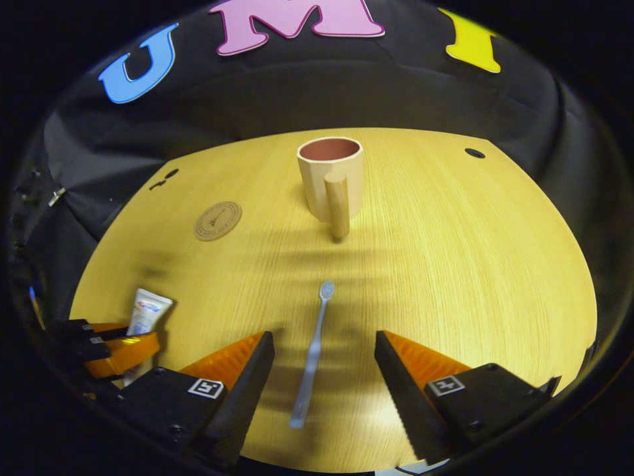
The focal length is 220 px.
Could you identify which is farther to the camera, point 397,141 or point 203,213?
point 397,141

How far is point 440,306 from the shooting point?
0.180 m

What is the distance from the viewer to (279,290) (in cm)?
22.4

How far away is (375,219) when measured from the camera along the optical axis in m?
0.273

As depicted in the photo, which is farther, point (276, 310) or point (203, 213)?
point (203, 213)

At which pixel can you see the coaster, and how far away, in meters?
(218, 220), 0.322 meters

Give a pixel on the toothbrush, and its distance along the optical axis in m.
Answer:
(311, 357), 0.169 m

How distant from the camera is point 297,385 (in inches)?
5.95

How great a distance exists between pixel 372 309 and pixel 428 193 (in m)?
0.223

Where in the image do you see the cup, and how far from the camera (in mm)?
(329, 177), 190 mm

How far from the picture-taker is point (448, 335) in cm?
15.8

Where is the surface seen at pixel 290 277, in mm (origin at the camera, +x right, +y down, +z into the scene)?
(-30, 51, 234)

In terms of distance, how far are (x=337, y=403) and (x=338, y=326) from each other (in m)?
0.090

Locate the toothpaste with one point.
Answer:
(144, 316)

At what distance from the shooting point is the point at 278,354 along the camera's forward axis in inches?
6.93

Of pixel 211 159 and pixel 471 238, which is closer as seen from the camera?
pixel 471 238

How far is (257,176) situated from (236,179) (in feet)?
0.161

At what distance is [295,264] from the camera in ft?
0.805

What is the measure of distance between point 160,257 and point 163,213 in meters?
0.151

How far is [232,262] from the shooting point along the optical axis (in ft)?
0.857

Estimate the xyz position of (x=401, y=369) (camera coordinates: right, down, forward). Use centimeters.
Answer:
(4.5, 7.9, 8.5)
